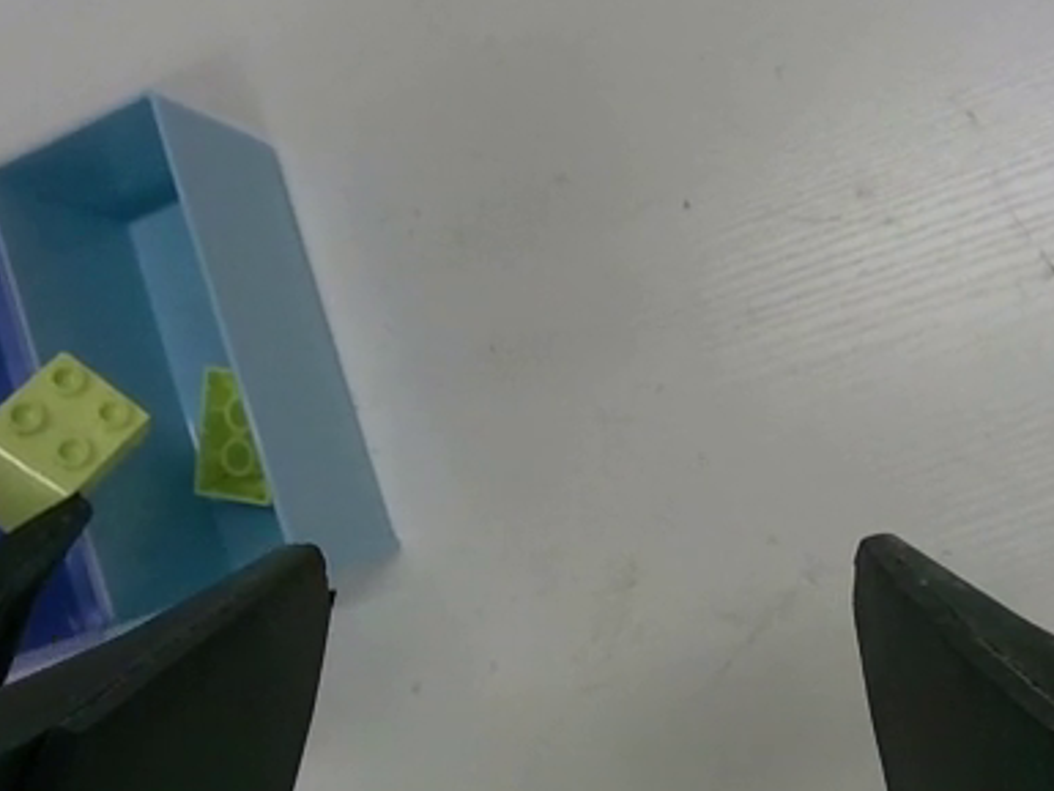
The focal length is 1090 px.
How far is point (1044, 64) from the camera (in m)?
0.35
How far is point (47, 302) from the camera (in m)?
0.37
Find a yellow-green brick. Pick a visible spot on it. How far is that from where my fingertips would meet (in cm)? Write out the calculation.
Where the fingertips would meet: pixel (588, 564), depth ≈ 14.9 cm
Yellow-green brick: pixel (58, 436), depth ≈ 30.9 cm
Ahead = object depth − fingertip depth = 30.9 − 14.9 = 16.0 cm
Right of the fingertips ≈ -15.8 cm
Down from the fingertips ≈ -1.6 cm
Distance = √(ahead² + right² + down²) = √(16.0² + (-15.8)² + (-1.6)²) = 22.5 cm
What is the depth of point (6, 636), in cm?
27.9
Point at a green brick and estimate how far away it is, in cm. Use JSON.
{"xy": [228, 463], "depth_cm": 39.2}
